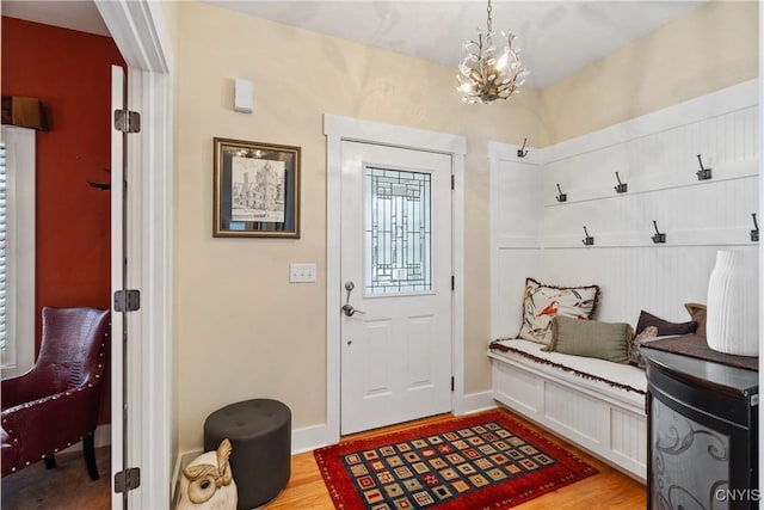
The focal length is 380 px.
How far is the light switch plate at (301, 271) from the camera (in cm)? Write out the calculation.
Edges: (289, 273), (316, 273)
Actual span ≈ 17.2 cm
Span in the image = 316 - 289 = 27 px
Distance = focal length × actual span / span in the image = 380 × 17.2 / 27 = 242.1 cm
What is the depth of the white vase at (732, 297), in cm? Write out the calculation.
Edges: (732, 249), (732, 355)
Actual span ≈ 34.2 cm
Span in the image = 355 - 249 = 106 px
Distance = focal length × actual span / span in the image = 380 × 34.2 / 106 = 122.6 cm
